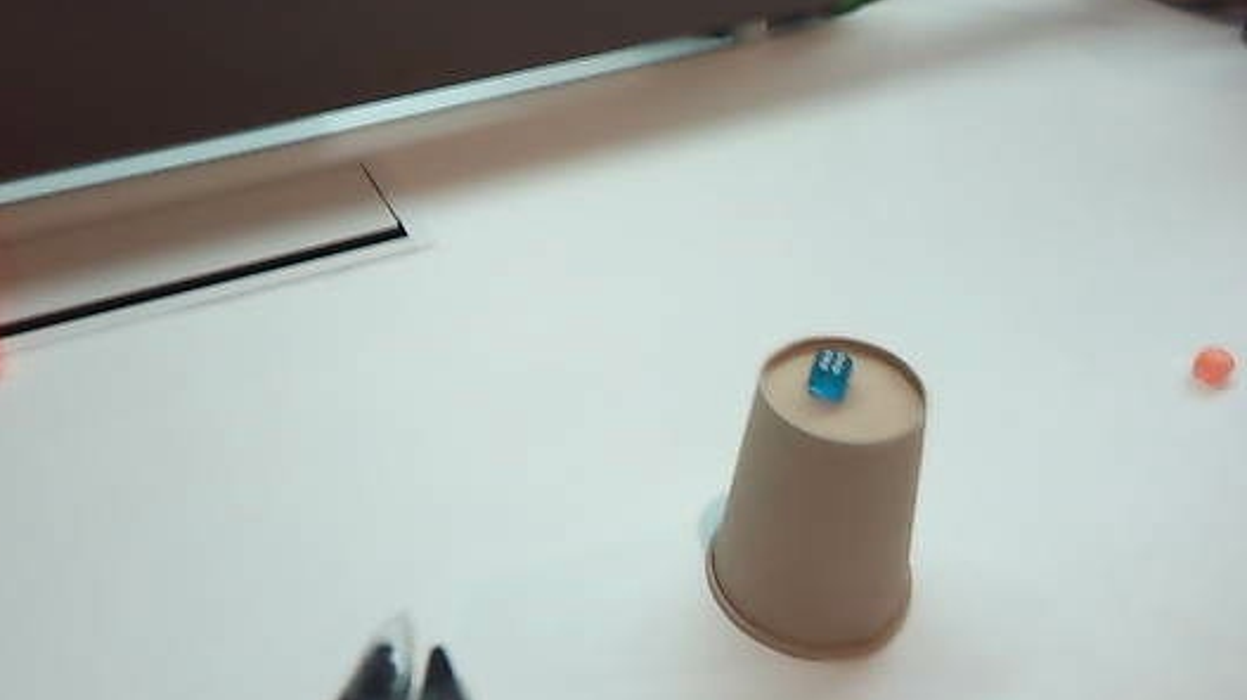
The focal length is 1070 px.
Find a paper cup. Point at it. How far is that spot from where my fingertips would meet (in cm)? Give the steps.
Where the fingertips would meet: at (404, 690), depth ≈ 9.5 cm
Paper cup: at (808, 564), depth ≈ 35.3 cm
Ahead = object depth - fingertip depth = 35.3 - 9.5 = 25.8 cm
Right of the fingertips ≈ 10.7 cm
Down from the fingertips ≈ 6.2 cm
Straight-line distance = √(ahead² + right² + down²) = √(25.8² + 10.7² + 6.2²) = 28.6 cm
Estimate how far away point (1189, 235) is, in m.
0.57
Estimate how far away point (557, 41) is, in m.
0.71
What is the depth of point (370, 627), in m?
0.39
